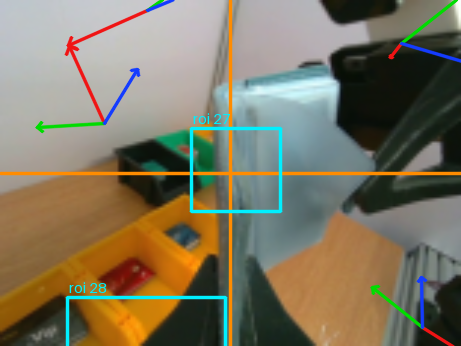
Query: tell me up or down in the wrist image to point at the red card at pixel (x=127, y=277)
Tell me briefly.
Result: Should be down.
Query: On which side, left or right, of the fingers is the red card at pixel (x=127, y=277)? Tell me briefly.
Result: It's left for the red card at pixel (x=127, y=277).
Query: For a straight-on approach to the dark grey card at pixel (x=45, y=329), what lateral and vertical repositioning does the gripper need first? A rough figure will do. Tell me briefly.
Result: Move the gripper 22cm left and 25cm down.
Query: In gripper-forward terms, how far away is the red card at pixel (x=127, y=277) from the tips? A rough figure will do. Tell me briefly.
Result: Looks like 25cm.
